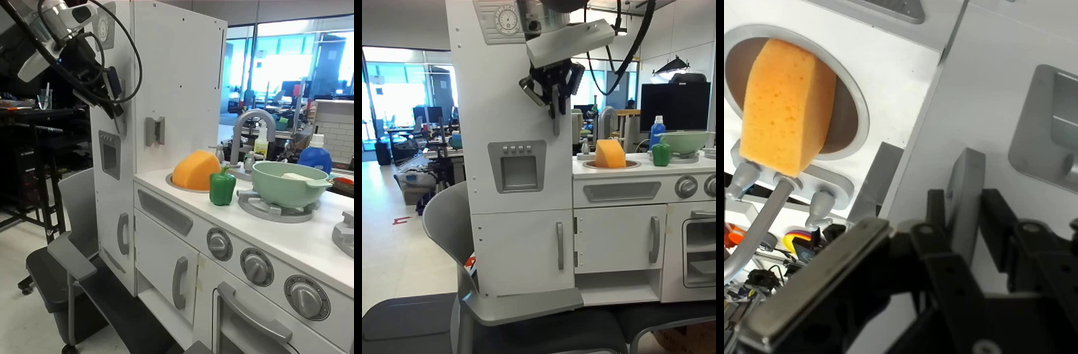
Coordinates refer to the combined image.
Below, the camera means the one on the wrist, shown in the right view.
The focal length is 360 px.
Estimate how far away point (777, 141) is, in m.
0.32
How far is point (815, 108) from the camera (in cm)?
32.7
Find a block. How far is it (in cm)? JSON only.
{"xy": [779, 108], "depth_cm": 30.5}
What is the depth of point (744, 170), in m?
0.43
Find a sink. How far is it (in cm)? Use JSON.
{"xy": [864, 123], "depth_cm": 35.3}
